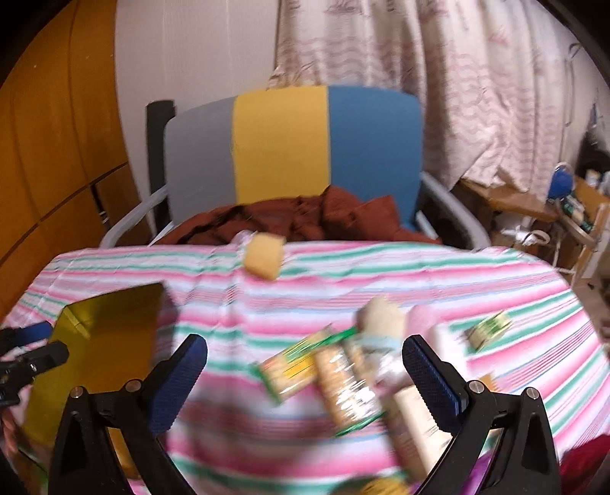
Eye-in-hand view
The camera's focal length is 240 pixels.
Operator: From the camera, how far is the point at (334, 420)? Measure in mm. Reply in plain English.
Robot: The point at (334, 420) has a depth from the camera of 200 mm.
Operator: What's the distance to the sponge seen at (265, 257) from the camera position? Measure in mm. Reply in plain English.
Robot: The camera is separated from the sponge seen at (265, 257) by 367 mm.
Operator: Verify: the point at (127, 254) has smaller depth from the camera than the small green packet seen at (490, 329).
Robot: Nope
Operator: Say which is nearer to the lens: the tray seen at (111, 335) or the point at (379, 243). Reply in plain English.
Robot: Of the tray seen at (111, 335) and the point at (379, 243), nearest the camera position is the tray seen at (111, 335).
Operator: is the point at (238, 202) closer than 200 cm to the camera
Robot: Yep
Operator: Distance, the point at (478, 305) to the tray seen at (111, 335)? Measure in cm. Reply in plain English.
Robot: In the real scene, the point at (478, 305) and the tray seen at (111, 335) are separated by 61.2 cm, point to point.
